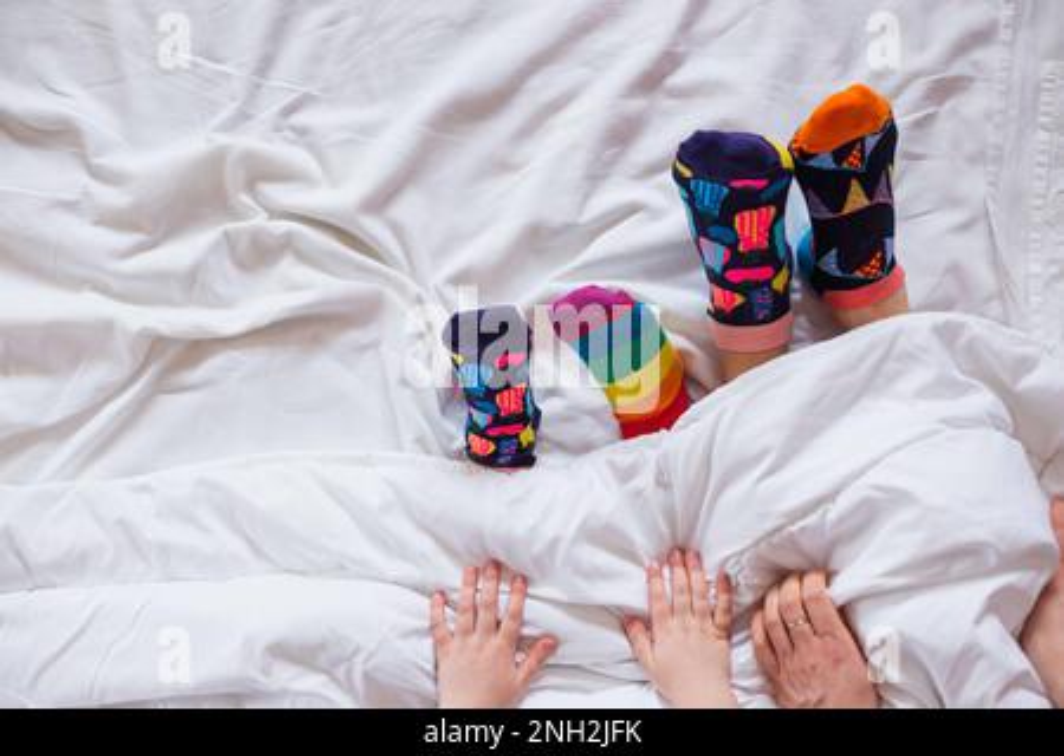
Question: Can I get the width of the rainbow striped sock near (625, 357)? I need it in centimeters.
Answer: 6.3 centimeters

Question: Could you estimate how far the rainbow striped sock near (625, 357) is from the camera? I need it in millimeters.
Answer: 1430 millimeters

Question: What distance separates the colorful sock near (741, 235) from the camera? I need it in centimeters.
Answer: 139.1 centimeters

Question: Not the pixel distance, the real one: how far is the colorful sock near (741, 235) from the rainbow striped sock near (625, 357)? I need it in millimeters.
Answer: 133 millimeters

